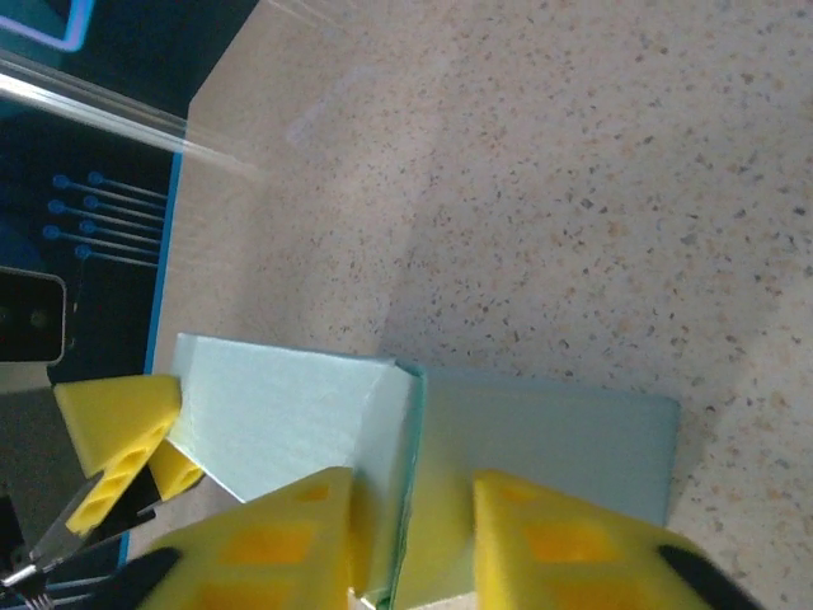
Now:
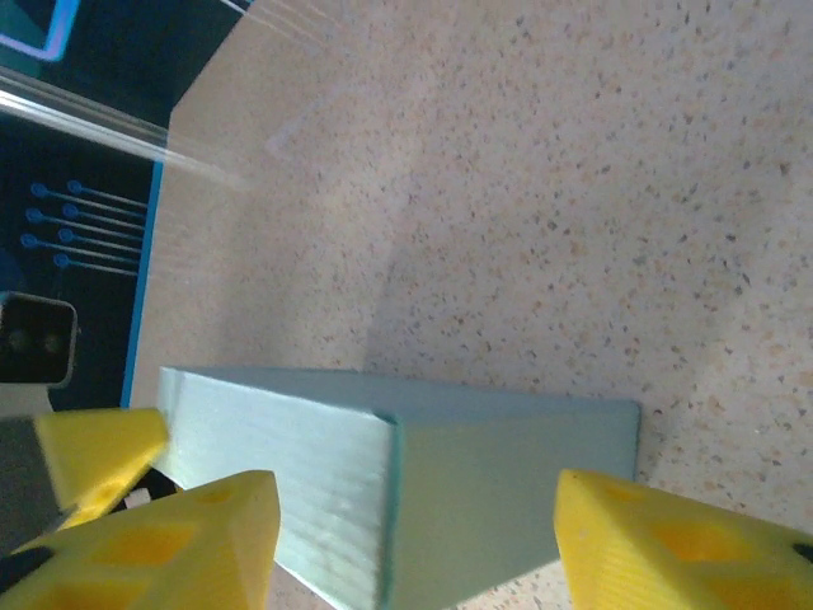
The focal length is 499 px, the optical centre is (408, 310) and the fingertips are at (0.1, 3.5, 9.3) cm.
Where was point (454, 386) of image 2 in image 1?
[479, 371]
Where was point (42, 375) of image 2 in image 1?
[38, 353]
